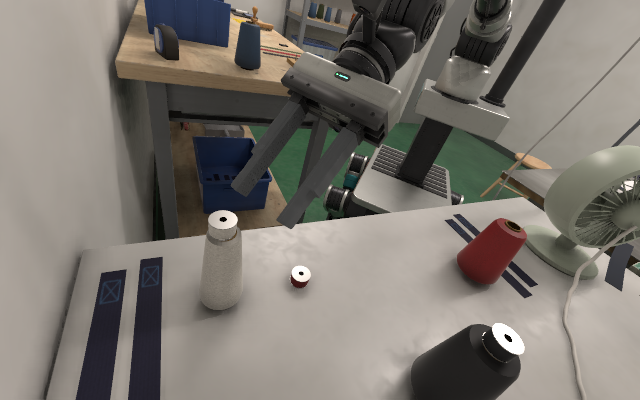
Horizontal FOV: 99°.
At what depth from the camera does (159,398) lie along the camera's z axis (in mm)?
248

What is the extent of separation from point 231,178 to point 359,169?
67.1 centimetres

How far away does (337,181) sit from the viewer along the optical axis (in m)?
2.164

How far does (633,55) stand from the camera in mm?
2693

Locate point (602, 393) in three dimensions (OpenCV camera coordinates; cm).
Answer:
(37.7, 25.8, 36.3)

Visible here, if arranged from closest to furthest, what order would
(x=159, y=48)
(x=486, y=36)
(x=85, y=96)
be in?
(x=85, y=96)
(x=159, y=48)
(x=486, y=36)

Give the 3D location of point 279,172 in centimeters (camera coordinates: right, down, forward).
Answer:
(-30.7, -20.8, 206.2)

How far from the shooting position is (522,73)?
3549 millimetres

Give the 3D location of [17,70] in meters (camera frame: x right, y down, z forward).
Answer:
(-0.263, -0.113, 0.237)

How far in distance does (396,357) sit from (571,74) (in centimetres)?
426.3

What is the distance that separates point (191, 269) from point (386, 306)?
0.897ft

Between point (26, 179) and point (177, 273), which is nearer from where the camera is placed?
point (26, 179)

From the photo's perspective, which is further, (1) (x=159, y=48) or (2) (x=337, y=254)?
(1) (x=159, y=48)

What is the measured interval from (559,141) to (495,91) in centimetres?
328.1

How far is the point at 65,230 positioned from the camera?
30.9 cm

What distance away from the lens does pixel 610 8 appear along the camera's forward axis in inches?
110.61

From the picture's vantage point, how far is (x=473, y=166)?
124.71 inches

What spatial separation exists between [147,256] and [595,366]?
2.134 feet

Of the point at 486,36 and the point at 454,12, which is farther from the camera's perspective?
the point at 454,12

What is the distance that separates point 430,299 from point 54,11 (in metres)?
0.626

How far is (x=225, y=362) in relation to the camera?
285 mm

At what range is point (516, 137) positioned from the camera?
144.26 inches

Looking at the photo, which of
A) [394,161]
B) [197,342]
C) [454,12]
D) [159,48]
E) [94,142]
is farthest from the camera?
[454,12]
